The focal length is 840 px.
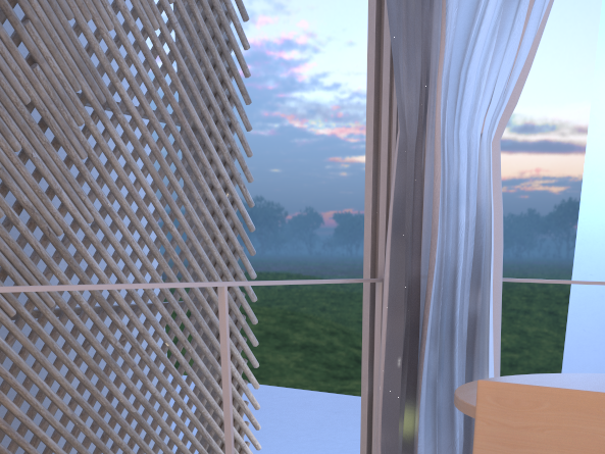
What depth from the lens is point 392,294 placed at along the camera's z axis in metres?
2.02

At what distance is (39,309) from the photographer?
11.4ft

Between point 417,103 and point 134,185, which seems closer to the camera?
point 417,103

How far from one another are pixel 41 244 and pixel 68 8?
0.83 meters

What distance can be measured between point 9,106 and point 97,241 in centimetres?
56

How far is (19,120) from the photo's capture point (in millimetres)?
3486

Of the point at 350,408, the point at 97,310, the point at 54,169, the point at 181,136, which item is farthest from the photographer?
the point at 350,408

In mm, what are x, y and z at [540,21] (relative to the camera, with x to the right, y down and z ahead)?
(488, -384, 2028)

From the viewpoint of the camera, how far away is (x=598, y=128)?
8218 millimetres

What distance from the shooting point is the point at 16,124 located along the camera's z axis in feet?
11.4

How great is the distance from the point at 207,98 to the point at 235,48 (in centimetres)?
32

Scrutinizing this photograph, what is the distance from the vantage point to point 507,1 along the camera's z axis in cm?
204

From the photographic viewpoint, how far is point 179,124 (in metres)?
4.50

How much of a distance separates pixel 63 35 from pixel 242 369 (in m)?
1.73

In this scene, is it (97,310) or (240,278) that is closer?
(97,310)

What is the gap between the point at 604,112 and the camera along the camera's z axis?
26.9ft

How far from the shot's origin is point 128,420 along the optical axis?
390 cm

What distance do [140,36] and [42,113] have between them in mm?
659

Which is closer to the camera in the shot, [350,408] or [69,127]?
[69,127]

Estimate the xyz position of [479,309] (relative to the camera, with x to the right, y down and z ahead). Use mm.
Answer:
(403, 168, 2030)

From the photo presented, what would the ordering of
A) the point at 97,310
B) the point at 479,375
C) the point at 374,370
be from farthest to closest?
1. the point at 97,310
2. the point at 374,370
3. the point at 479,375

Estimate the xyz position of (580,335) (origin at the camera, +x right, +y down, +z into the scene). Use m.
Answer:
(2.60, 0.89, 8.14)

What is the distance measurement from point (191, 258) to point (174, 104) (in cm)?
61
